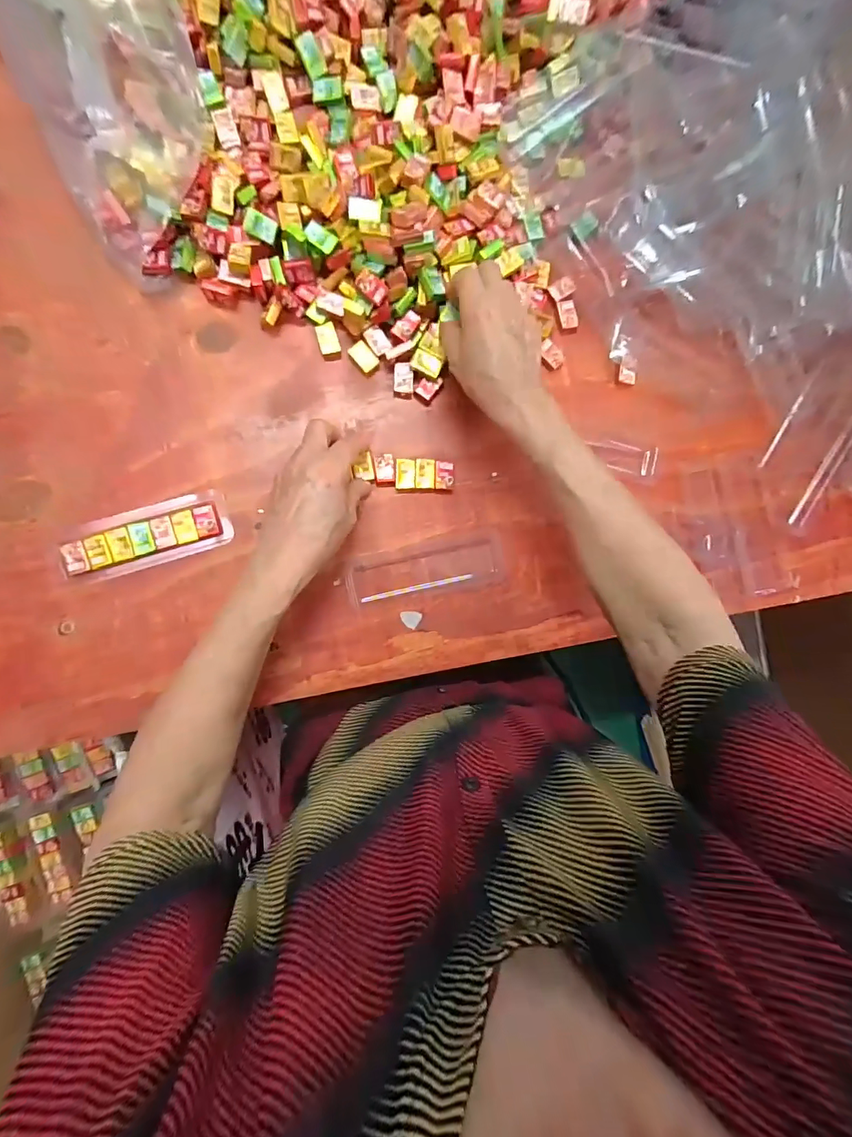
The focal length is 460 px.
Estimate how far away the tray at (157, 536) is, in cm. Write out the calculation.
Edges: (61, 563), (228, 514)
Physical size ≈ 14.0 cm
Size in the image = sqrt((228 - 61)^2 + (563 - 514)^2) = 174 px
Depth = focal length * physical size / size in the image = 460 * 14.0 / 174 = 37.0 cm
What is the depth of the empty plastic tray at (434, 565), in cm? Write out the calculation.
Edges: (346, 582), (501, 554)
Physical size ≈ 13.7 cm
Size in the image = sqrt((501 - 346)^2 + (582 - 554)^2) = 158 px
Depth = focal length * physical size / size in the image = 460 * 13.7 / 158 = 39.9 cm
